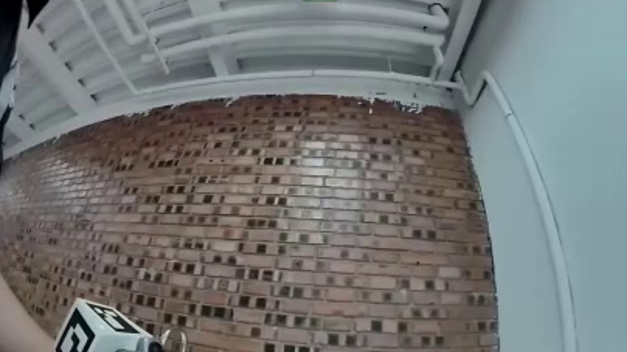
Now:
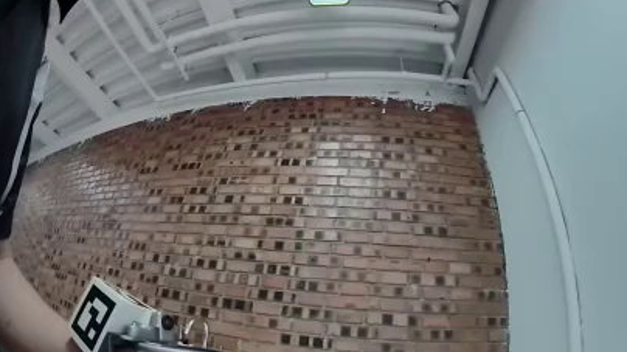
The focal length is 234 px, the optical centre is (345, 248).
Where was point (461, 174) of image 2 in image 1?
[449, 177]
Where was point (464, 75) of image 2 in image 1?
[452, 78]
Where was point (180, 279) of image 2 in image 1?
[156, 285]
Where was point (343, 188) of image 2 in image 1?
[329, 189]
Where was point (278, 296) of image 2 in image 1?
[261, 303]
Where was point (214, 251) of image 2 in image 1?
[192, 255]
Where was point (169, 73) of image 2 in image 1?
[150, 66]
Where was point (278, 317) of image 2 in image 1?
[261, 325]
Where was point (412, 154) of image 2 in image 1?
[399, 155]
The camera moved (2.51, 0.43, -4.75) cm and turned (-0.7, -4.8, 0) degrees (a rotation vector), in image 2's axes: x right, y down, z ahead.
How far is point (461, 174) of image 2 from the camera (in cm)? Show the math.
Match in image 1: (449, 177)
Lens distortion: too large to triangulate
Estimated depth ≈ 114.0 cm
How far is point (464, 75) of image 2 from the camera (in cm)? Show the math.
Match in image 1: (452, 78)
Lens distortion: too large to triangulate
Estimated depth ≈ 130.5 cm
